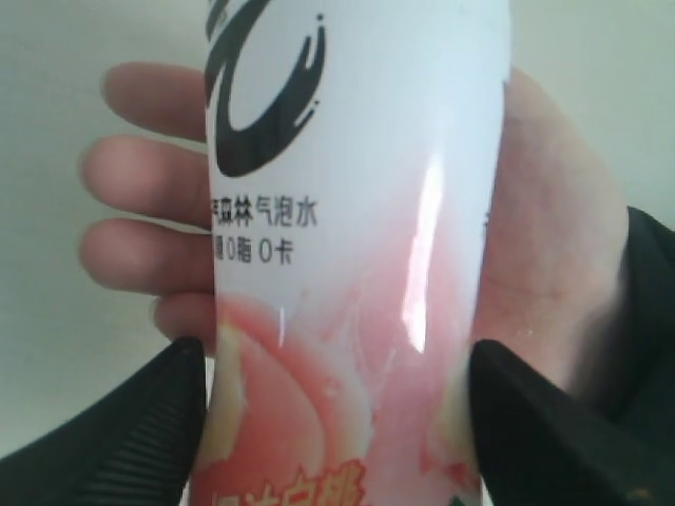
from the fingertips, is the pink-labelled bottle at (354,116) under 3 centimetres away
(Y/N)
N.
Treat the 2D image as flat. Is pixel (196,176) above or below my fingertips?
Above.
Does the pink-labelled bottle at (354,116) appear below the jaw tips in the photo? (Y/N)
N.
